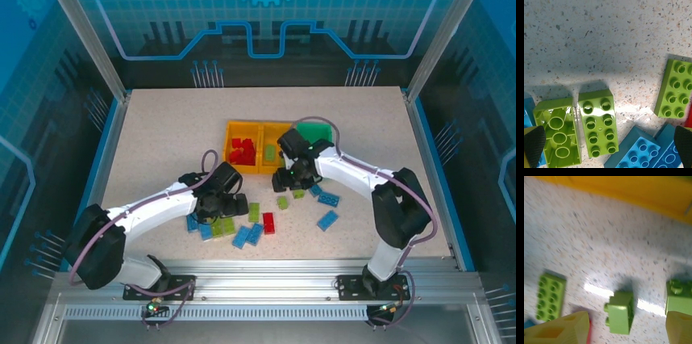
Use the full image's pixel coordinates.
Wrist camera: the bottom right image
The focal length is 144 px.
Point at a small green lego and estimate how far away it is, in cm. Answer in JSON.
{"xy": [620, 313], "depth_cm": 13.1}
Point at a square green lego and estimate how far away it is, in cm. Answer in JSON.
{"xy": [686, 298], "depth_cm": 11.4}
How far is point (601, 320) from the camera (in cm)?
17.7
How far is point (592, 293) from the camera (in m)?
0.170
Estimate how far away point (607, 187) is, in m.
0.102
